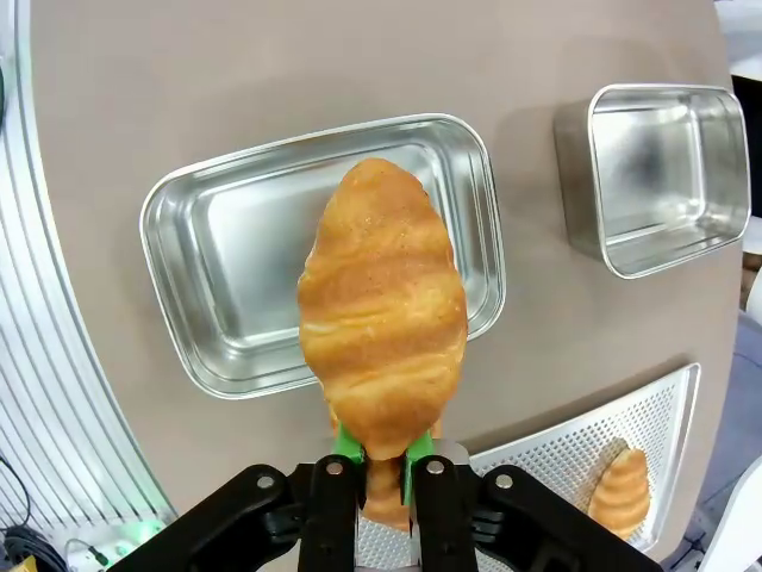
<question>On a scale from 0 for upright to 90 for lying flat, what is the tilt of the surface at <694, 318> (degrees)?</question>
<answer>around 90 deg</answer>
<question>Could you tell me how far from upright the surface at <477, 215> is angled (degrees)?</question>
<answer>around 13 deg</answer>
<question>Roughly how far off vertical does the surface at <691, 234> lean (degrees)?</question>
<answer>around 7 deg</answer>
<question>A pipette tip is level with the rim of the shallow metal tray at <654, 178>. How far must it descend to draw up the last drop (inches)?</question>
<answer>around 2.1 in</answer>
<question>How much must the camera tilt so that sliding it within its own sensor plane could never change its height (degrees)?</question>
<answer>around 18 deg</answer>
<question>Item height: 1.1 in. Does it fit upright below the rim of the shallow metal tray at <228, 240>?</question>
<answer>yes</answer>
